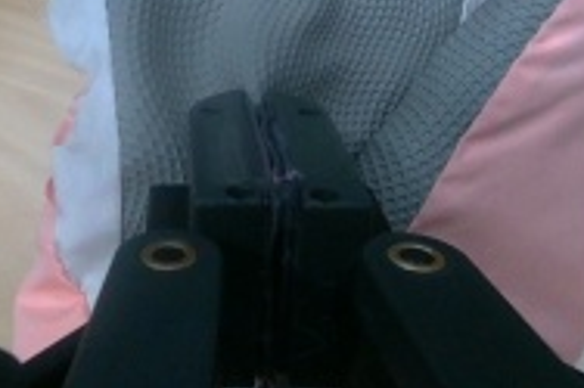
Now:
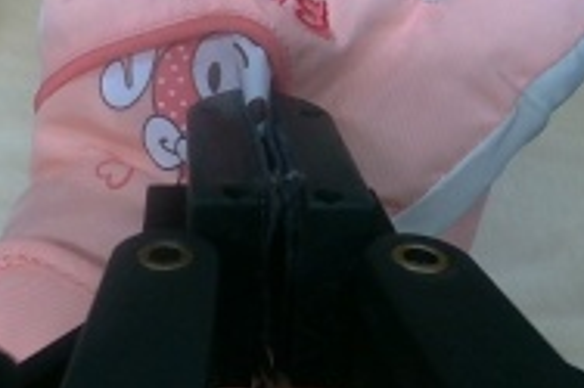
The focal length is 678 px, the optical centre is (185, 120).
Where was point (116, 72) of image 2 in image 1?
out of view
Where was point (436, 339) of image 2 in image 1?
on the gripper
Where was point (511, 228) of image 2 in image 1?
out of view
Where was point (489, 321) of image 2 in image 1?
on the gripper
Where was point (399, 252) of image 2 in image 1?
on the gripper
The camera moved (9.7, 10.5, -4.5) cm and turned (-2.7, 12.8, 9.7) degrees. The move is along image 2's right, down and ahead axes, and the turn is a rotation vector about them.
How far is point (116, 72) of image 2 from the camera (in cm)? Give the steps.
Same point in image 1: out of view, so can't triangulate
Depth by eye: about 14.4 cm
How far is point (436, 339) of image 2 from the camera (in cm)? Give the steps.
Same point in image 1: it moves with the camera, so can't triangulate
Depth by eye: about 5.9 cm
